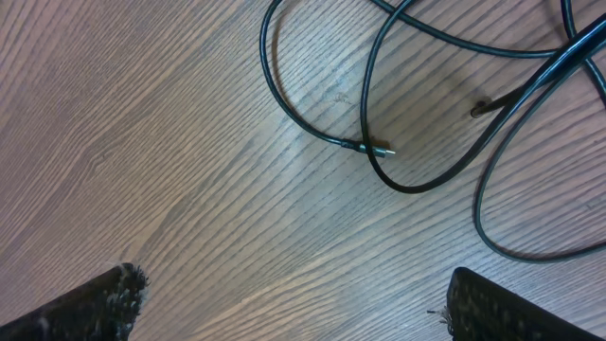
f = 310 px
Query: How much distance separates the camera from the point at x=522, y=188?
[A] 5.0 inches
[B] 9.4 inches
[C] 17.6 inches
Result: [B] 9.4 inches
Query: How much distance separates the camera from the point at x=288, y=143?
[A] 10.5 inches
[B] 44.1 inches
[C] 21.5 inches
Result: [A] 10.5 inches
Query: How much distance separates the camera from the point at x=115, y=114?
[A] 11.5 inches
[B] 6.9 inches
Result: [A] 11.5 inches
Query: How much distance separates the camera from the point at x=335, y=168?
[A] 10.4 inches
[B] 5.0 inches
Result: [A] 10.4 inches
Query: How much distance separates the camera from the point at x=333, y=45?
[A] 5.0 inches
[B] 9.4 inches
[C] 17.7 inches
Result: [B] 9.4 inches
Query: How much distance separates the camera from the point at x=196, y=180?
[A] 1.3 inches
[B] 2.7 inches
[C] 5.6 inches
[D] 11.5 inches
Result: [D] 11.5 inches
